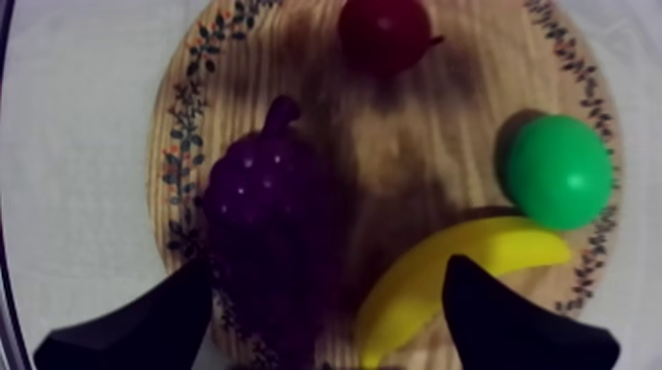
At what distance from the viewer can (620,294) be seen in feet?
0.774

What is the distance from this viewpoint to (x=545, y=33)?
210 millimetres

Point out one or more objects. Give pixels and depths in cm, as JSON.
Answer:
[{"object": "green fruit", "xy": [557, 172], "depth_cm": 16.7}, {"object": "banana", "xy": [433, 264], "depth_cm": 18.0}, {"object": "small red fruit", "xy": [384, 30], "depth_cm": 16.6}, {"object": "round wooden board", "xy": [414, 148], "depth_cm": 20.9}]

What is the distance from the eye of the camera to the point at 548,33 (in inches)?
8.26

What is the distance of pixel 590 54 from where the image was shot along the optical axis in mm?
210

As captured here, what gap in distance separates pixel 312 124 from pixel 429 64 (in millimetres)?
75

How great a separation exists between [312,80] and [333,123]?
2.6 centimetres

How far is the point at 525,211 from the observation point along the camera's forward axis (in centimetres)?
18.9

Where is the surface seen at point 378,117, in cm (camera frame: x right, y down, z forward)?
(2.0, -3.8, 20.6)

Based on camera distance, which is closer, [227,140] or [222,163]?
[222,163]

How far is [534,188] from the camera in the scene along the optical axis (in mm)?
177

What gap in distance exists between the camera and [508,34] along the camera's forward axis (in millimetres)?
209

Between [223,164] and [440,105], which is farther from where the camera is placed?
[440,105]

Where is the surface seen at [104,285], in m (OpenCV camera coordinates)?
(-0.143, 0.060, 0.194)

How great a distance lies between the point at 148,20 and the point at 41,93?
0.279ft

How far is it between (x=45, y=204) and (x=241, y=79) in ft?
0.485

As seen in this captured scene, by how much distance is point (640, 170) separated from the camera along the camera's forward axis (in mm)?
231
